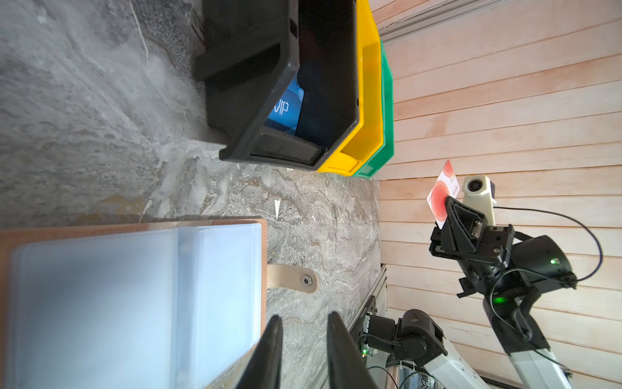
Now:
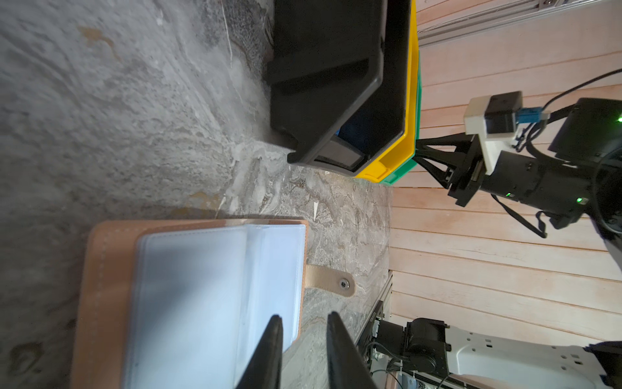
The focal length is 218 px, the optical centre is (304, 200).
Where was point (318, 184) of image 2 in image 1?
[279, 181]
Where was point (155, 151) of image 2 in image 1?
[47, 156]
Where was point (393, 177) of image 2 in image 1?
[370, 169]
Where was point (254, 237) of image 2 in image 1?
[190, 240]
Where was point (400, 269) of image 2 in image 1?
[393, 262]
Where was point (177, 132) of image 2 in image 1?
[77, 135]
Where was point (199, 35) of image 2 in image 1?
[99, 32]
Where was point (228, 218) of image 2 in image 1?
[154, 222]
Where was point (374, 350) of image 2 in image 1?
[366, 346]
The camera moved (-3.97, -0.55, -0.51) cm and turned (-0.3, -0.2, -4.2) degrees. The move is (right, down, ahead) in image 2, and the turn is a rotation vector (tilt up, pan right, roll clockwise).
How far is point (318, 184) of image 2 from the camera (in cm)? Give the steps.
Match in image 1: (279, 181)
Lens distortion: small
Corrected for the turn = (279, 181) rotated by (0.3, 0.2, 4.2) degrees = (281, 178)
Parallax in x = 281 − 318 = -37 px
Pixels from centre = 281 − 304 = -23 px
Depth = (focal length × move right − pixels from centre × move ahead) ÷ parallax = (218 × (-3.97) − (-23) × (-0.51)) ÷ (-37) = (-865.46 − 11.73) ÷ (-37) = -877.19 ÷ (-37) = 23.7 cm
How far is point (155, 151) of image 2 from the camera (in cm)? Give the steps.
Match in image 1: (47, 156)
Lens distortion: small
Corrected for the turn = (47, 156) rotated by (0.3, 0.2, 4.2) degrees = (52, 136)
Parallax in x = 52 − 155 = -103 px
Pixels from centre = 52 − 304 = -252 px
Depth = (focal length × move right − pixels from centre × move ahead) ÷ parallax = (218 × (-3.97) − (-252) × (-0.51)) ÷ (-103) = (-865.46 − 128.52) ÷ (-103) = -993.98 ÷ (-103) = 9.7 cm
